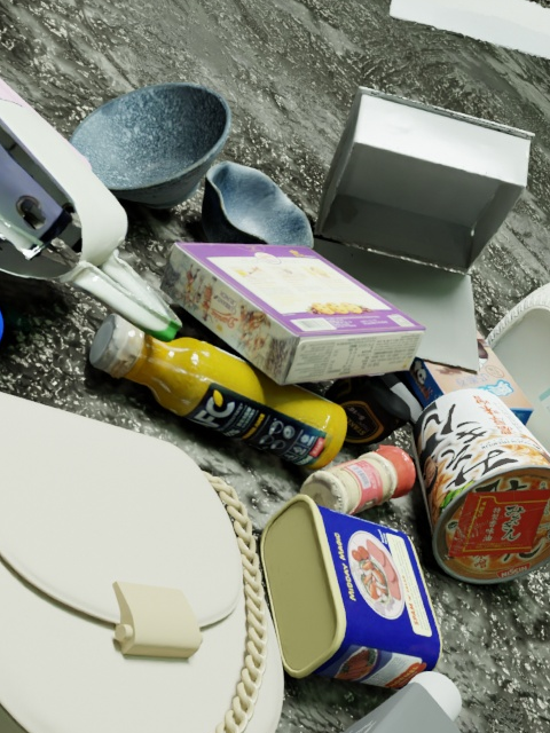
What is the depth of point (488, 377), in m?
0.95
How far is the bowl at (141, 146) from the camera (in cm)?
85.7
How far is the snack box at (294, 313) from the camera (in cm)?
79.3
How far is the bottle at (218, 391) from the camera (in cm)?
73.2
